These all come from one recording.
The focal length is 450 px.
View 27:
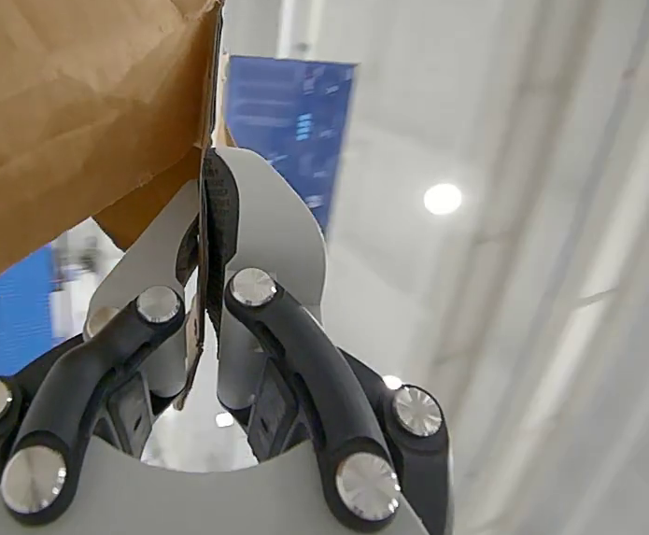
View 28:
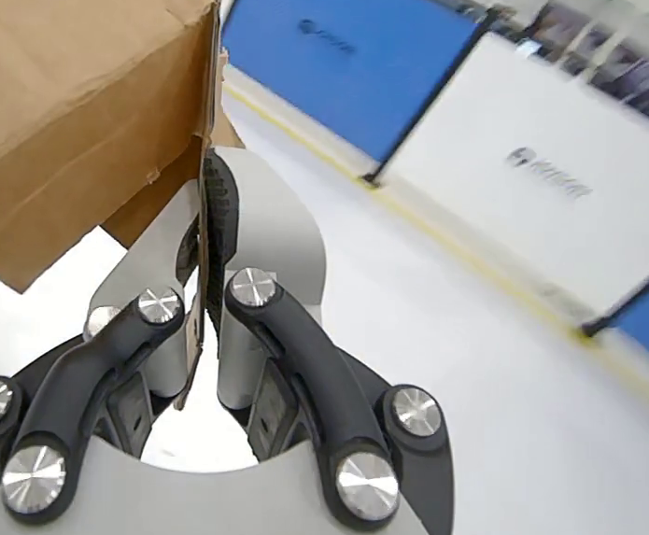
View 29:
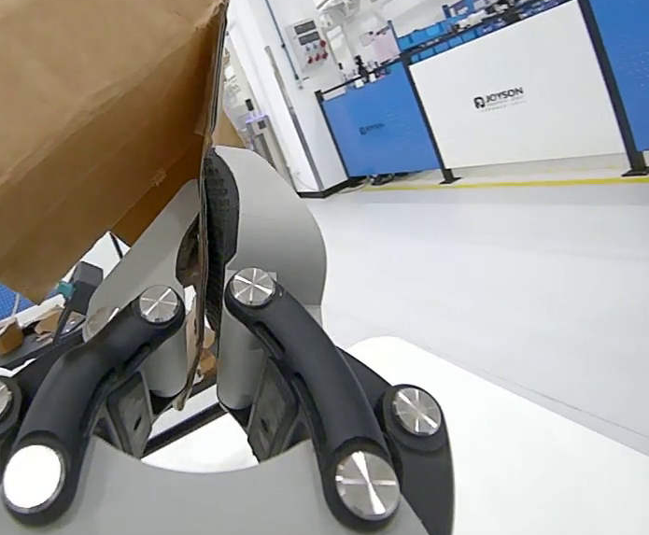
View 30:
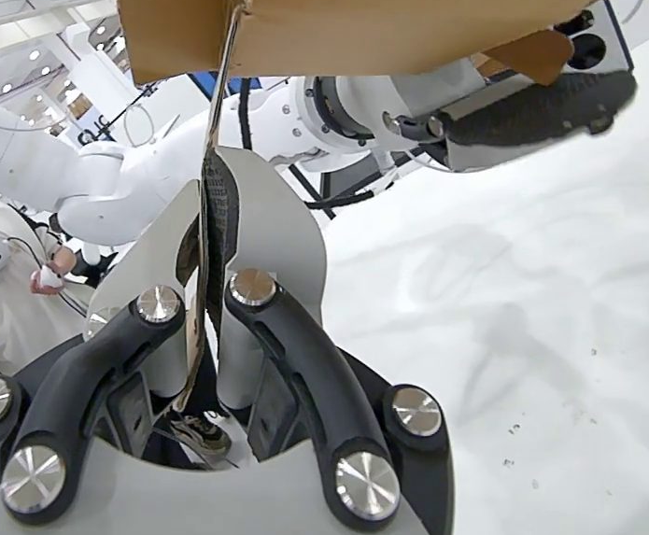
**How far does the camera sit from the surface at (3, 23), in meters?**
3.74

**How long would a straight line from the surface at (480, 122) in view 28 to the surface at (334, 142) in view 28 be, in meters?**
0.89

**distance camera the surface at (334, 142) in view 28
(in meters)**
2.99

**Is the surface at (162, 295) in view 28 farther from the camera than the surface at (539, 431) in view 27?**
no

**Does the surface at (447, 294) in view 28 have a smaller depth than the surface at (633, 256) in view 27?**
yes

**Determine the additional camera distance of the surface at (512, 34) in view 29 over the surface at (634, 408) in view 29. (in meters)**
1.53

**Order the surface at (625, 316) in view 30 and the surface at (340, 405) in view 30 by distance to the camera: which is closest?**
surface at (340, 405) in view 30

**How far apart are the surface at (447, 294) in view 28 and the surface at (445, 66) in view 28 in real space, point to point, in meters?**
1.28

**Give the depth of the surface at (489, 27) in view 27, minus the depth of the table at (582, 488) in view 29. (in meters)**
3.19

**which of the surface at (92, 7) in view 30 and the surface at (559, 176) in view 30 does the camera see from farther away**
surface at (92, 7) in view 30

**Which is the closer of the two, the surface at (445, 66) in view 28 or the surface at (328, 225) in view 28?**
surface at (328, 225) in view 28

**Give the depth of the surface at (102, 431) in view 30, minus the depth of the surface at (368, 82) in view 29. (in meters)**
-3.87

